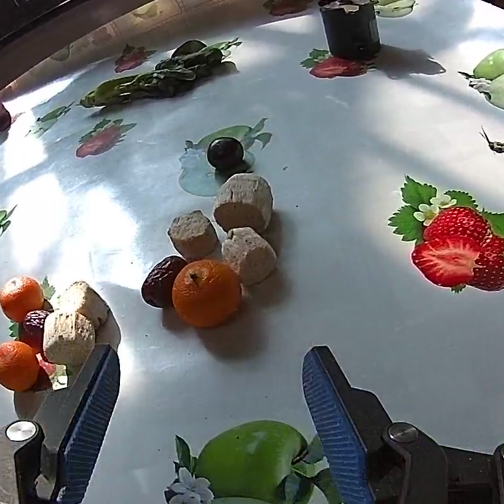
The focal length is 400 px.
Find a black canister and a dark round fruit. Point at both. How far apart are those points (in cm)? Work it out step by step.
Black canister: pixel (351, 23), depth: about 33.1 cm
Dark round fruit: pixel (158, 282), depth: about 21.8 cm
Difference across the image: about 29.2 cm
Depth difference = 33.1 - 21.8 = 11.3 cm
Total distance = sqrt(difference across the image^2 + depth difference^2) = sqrt(29.2^2 + 11.3^2) = 31.3 cm
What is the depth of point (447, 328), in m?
0.159
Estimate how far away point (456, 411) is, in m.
0.134
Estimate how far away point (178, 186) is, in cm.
30.4
